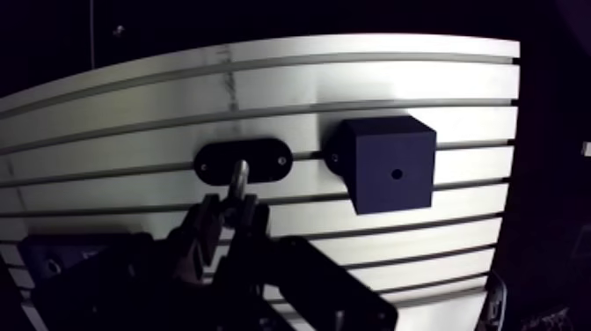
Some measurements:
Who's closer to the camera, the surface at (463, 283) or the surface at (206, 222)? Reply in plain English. Depth-wise, of the surface at (463, 283) and the surface at (206, 222), the nearer is the surface at (206, 222).
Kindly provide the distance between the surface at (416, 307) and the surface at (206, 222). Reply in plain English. The 3D distance between the surface at (416, 307) and the surface at (206, 222) comes to 391mm.
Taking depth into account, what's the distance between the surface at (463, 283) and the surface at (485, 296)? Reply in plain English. The real-world distance between the surface at (463, 283) and the surface at (485, 296) is approximately 47mm.
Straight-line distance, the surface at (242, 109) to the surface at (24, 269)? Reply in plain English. The surface at (242, 109) and the surface at (24, 269) sit about 475mm from each other.
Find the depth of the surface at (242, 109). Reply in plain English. From the look of it, the surface at (242, 109) is 336mm from the camera.
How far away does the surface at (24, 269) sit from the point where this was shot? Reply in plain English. From the look of it, the surface at (24, 269) is 424mm from the camera.
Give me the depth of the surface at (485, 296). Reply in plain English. The scene depth at the surface at (485, 296) is 426mm.
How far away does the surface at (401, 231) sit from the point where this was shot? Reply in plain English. Relative to the camera, the surface at (401, 231) sits at a depth of 393mm.
